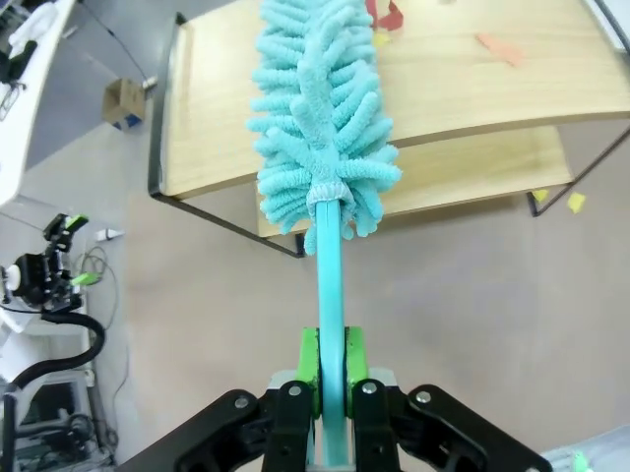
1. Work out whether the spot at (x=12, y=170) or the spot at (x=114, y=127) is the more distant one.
the spot at (x=114, y=127)
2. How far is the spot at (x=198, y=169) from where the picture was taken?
approximately 26.2 cm
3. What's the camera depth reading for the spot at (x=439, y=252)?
approximately 52.7 cm
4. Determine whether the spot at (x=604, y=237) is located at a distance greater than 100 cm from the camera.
no
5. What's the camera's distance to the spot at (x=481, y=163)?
approximately 37.6 cm
